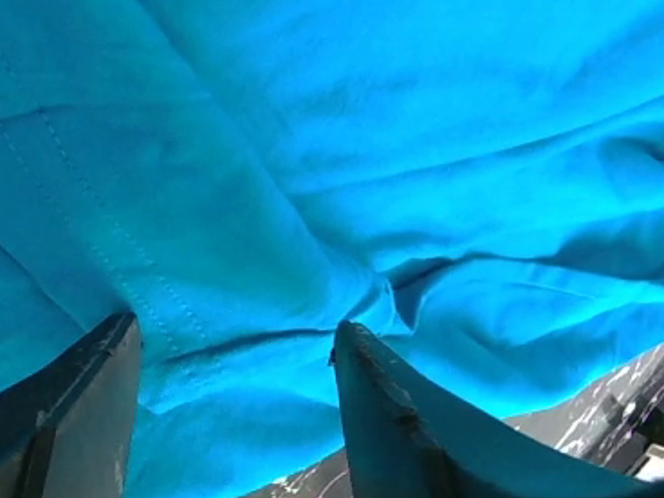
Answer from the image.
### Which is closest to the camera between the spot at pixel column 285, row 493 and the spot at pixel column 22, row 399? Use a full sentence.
In the depth comparison of the spot at pixel column 285, row 493 and the spot at pixel column 22, row 399, the closer one is the spot at pixel column 22, row 399.

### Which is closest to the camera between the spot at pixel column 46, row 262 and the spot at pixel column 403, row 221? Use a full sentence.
In the depth comparison of the spot at pixel column 46, row 262 and the spot at pixel column 403, row 221, the closer one is the spot at pixel column 46, row 262.

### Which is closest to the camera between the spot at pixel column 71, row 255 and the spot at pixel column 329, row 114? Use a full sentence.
In the depth comparison of the spot at pixel column 71, row 255 and the spot at pixel column 329, row 114, the closer one is the spot at pixel column 71, row 255.

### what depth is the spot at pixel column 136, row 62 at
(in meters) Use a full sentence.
The photo places the spot at pixel column 136, row 62 at a depth of 0.108 m.

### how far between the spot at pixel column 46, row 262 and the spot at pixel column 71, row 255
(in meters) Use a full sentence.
The spot at pixel column 46, row 262 and the spot at pixel column 71, row 255 sit about 0.005 m from each other.

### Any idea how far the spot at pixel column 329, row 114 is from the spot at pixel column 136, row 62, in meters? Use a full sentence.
The segment joining the spot at pixel column 329, row 114 and the spot at pixel column 136, row 62 has a length of 0.051 m.

